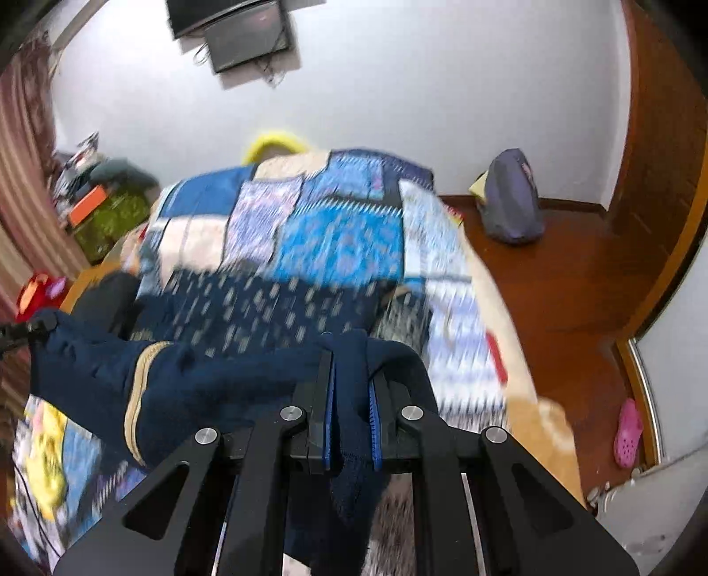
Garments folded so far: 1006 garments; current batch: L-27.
Q1. Give an estimate of the distance between the grey bag @ [509, 200] and the wooden floor @ [567, 284].
A1. About 47.0 centimeters apart.

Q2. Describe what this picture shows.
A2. A gripper holds a dark navy garment over a bed with a patchwork cover, in a room with pale walls, a reddish-brown floor and a grey bag near the wall.

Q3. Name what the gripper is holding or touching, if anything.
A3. A dark navy garment.

Q4. Of the grey bag @ [509, 200] and the point at [148, 181], which has the smaller depth?
A4. Should be the grey bag @ [509, 200].

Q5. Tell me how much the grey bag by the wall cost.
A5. Can't tell the price from the photo.

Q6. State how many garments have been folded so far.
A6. 1006 garments

Q7. Estimate depth: the point at [339, 91].
A7. I'd estimate 98.9 centimeters.

